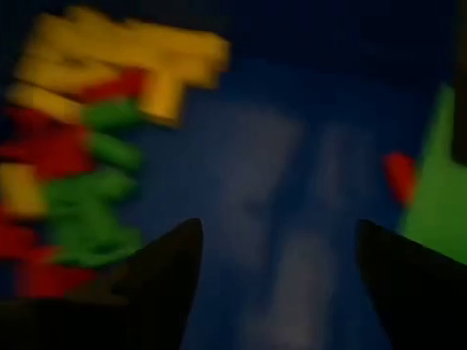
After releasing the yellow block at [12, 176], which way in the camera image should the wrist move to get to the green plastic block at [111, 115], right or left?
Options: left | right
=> right
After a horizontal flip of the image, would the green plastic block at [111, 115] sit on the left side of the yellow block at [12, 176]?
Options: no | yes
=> yes
